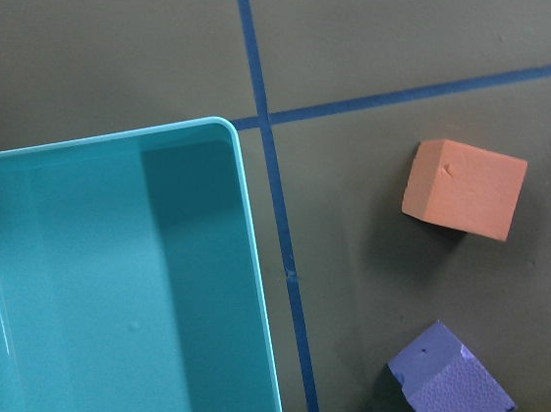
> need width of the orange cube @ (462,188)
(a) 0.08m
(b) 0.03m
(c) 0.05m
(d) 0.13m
a
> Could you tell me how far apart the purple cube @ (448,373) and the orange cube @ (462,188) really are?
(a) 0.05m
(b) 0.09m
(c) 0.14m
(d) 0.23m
c
